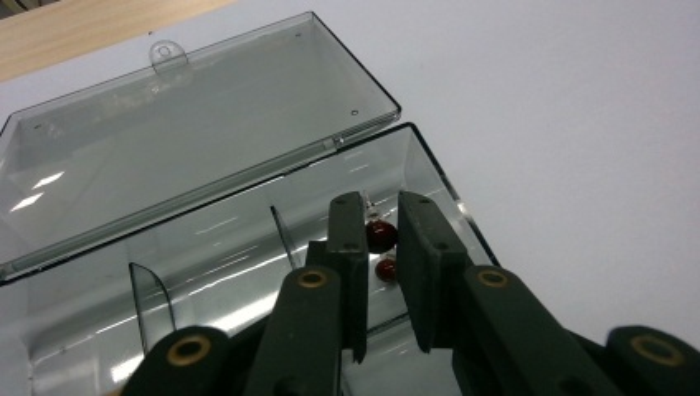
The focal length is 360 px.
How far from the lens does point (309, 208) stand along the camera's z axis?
166 millimetres

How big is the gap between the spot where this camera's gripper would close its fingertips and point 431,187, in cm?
3.5

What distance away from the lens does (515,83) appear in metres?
0.20

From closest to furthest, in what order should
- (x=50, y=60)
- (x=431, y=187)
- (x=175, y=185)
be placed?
(x=431, y=187) < (x=175, y=185) < (x=50, y=60)

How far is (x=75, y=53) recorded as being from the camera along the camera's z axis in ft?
0.82

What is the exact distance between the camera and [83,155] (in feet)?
0.62

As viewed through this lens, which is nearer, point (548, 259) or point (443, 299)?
point (443, 299)

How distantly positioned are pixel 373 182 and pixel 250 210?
0.190 feet

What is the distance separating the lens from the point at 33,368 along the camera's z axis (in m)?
0.15

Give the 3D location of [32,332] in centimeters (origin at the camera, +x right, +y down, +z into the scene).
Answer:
(-13.4, 5.7, 15.1)

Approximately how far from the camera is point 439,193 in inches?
5.20

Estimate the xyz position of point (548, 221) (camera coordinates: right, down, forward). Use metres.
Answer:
(0.092, 0.011, 0.164)

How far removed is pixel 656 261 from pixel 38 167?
30.2 cm

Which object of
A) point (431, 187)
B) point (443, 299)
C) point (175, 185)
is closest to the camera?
point (443, 299)

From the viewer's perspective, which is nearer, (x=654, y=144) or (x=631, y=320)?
(x=631, y=320)

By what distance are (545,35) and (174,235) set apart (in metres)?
0.23

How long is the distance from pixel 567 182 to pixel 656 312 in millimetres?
64

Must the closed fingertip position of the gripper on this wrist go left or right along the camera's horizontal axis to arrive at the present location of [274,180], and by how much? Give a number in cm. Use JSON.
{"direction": "left", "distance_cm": 3.8}

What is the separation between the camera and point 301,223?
165mm

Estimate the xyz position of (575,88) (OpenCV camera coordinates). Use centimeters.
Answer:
(12.5, -6.0, 19.5)

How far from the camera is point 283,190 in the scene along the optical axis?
0.468 feet

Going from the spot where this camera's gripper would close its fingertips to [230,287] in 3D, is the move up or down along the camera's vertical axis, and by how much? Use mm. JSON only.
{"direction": "down", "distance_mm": 33}

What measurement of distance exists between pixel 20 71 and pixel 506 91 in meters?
0.32

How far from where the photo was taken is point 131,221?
4.99 inches

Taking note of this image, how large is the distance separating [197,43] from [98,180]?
4.06 inches

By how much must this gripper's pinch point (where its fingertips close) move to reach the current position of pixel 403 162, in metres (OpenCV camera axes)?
(0.014, -0.022, 0.048)

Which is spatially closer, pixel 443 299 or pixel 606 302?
pixel 443 299
